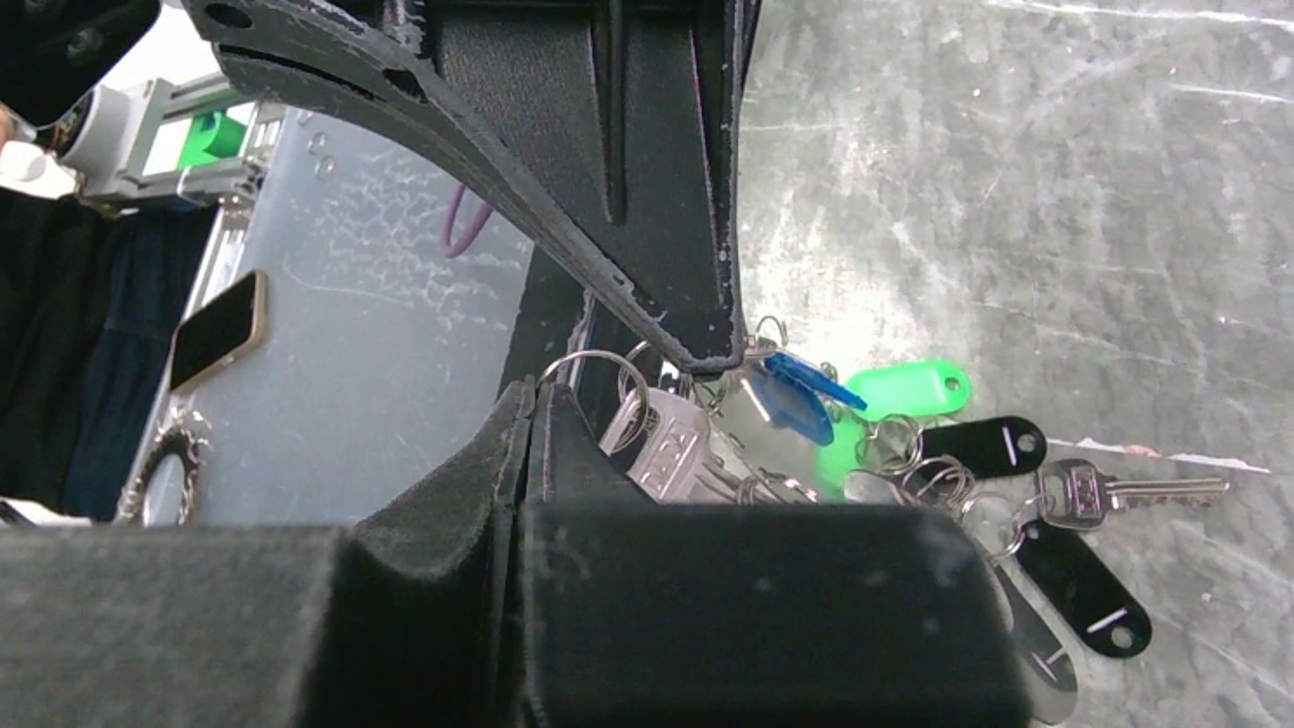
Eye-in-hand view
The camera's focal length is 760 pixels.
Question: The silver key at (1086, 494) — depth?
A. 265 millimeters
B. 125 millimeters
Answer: A. 265 millimeters

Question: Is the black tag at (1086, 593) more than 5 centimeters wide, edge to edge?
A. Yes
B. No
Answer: B. No

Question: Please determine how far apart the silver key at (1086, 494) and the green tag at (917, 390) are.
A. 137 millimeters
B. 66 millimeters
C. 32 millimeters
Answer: B. 66 millimeters

